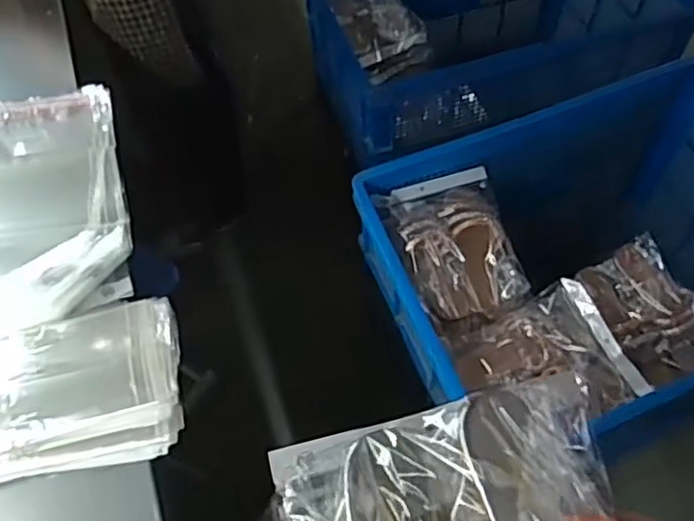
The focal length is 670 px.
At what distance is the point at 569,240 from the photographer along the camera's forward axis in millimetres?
1667

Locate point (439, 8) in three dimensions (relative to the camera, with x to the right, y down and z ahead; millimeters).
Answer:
(261, -712, 1837)

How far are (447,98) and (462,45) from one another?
1.926 feet

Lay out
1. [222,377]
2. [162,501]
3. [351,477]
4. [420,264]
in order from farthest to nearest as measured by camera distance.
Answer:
[222,377]
[420,264]
[162,501]
[351,477]

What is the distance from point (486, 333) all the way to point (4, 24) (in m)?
0.942

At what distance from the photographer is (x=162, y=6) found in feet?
3.595

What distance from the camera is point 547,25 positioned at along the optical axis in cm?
200.4

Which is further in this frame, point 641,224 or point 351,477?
point 641,224

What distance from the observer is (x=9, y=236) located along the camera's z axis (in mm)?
827

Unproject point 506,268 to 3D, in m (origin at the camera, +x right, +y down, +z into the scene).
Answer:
(0.274, 0.012, 1.143)

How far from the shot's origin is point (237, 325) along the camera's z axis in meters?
1.544

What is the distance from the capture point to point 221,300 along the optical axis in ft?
5.066

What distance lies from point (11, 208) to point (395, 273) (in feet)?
1.855

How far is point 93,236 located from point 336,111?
889 millimetres

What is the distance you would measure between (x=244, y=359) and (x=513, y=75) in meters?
0.937

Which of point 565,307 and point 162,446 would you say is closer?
point 162,446

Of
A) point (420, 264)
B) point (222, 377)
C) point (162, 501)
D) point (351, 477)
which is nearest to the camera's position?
point (351, 477)

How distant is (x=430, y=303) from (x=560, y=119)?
0.694 meters

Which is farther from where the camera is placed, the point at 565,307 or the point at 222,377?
the point at 222,377

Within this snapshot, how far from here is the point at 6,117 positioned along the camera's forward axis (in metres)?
0.956

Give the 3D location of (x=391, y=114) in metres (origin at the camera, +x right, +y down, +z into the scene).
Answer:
(0.096, -0.312, 1.411)

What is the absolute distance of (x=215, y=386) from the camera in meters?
1.490

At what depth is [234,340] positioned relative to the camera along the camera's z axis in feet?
5.042
